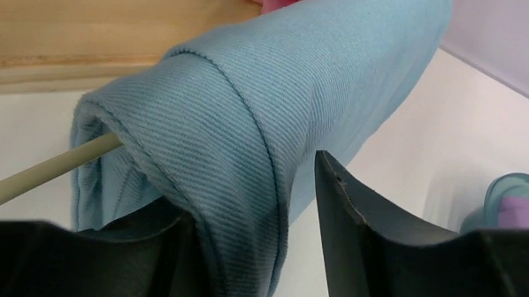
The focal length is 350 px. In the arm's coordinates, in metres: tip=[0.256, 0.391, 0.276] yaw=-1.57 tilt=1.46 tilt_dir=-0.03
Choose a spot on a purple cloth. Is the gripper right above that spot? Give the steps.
Purple cloth: at (516, 214)
Going straight down, the gripper lands at: (274, 154)
Offset right in the image ≈ 0.318 m
Offset up in the image ≈ 0.042 m (measured parallel to the ground, though from here the point appears below the landing spot)
Image right, in the arm's axes = (cos(yaw), sin(yaw)) = (cos(-1.57), sin(-1.57)) = (0.001, -1.000)
Image up, in the arm's axes = (-sin(yaw), cos(yaw)) = (1.000, 0.001)
Move = offset right × image right + offset up × image up = 0.318 × (0.001, -1.000) + 0.042 × (1.000, 0.001) = (0.042, -0.318) m
Target = tip + move = (0.256, 0.391) + (0.042, -0.318) = (0.298, 0.073) m
Distance to move = √(0.042² + (-0.318)²) = 0.321 m
Lined up (within 0.02 m)? 0.321 ≥ 0.02, so no
